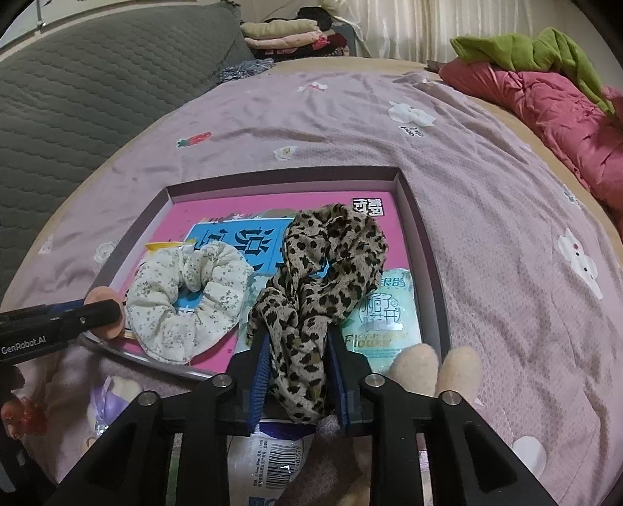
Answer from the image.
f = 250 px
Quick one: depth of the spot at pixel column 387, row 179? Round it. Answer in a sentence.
The estimated depth of the spot at pixel column 387, row 179 from the camera is 26 cm.
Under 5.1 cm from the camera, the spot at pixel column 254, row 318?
no
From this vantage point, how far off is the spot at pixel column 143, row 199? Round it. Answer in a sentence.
The spot at pixel column 143, row 199 sits 32 cm from the camera.
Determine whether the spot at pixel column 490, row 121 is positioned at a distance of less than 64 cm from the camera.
yes
